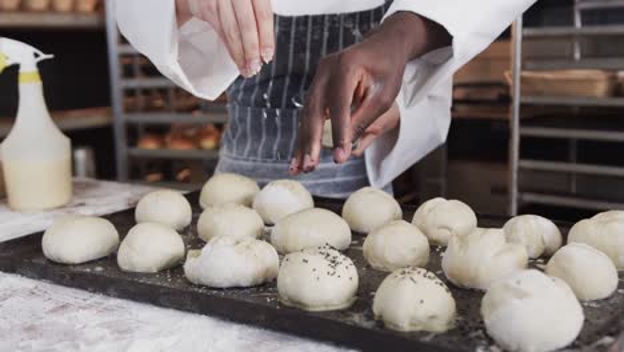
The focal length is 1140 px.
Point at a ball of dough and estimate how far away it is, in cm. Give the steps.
Location: (232, 263)
Edges: (184, 266), (279, 260)
Span in pixels = √((279 - 184)² + (266 - 260)²) = 95 px
True span ≈ 8.8 cm
Depth = focal length × true span / span in pixels = 1140 × 8.8 / 95 = 105.6 cm
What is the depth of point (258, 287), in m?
1.060
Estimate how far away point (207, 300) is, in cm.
101.5
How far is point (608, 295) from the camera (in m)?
1.012
